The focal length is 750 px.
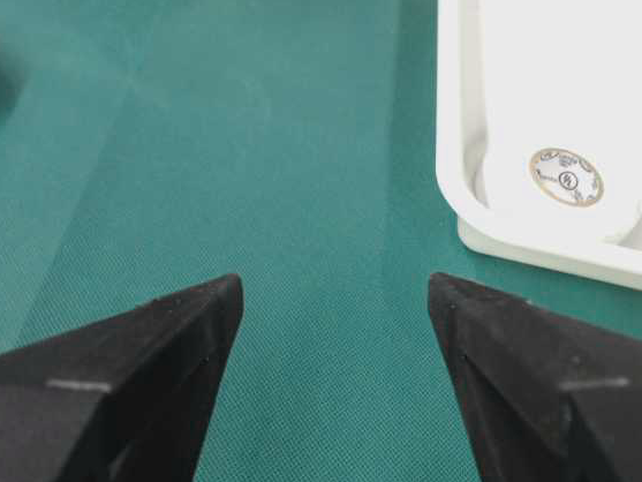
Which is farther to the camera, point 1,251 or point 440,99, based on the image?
point 440,99

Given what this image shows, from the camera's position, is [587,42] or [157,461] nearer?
[157,461]

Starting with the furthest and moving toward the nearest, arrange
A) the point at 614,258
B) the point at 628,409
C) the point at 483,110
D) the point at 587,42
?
1. the point at 587,42
2. the point at 483,110
3. the point at 614,258
4. the point at 628,409

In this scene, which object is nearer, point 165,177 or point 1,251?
point 1,251

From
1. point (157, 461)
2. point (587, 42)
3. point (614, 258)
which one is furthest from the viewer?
point (587, 42)

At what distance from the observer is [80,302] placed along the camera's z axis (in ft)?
0.91

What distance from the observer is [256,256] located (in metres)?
0.31

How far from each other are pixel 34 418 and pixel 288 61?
0.33 m

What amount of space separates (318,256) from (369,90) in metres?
0.12

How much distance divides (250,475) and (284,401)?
30mm

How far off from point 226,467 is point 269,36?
23.9 cm

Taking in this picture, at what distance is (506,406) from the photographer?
12.4 centimetres

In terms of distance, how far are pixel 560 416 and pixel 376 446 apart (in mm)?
183

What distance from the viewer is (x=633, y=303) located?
0.34 meters

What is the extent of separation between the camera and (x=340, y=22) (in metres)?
0.42

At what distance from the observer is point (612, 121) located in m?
0.42

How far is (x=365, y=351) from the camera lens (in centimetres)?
29.1

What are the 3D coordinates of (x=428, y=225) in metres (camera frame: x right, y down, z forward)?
(0.049, -0.007, 0.341)

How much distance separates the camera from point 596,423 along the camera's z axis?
3.35 inches

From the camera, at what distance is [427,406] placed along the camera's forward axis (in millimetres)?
281

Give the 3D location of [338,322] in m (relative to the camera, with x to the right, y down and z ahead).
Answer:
(0.007, 0.032, 0.296)

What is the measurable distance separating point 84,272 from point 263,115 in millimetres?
122

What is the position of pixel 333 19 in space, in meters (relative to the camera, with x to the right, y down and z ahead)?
(0.007, -0.125, 0.425)
